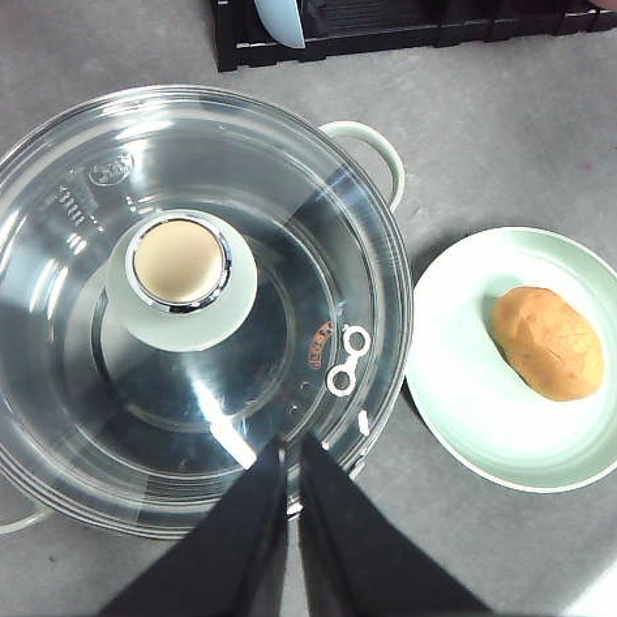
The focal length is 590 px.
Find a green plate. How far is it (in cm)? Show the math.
Location: (528, 442)
Edge pixels: (520, 488), (546, 232)
Apparent span = √((546 - 520)² + (488 - 232)²) = 257 px
Real span ≈ 20.5 cm
Depth = focal length × real span / apparent span = 590 × 20.5 / 257 = 47.1 cm
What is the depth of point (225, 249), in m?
0.267
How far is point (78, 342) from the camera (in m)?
0.390
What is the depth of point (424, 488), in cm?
44.8
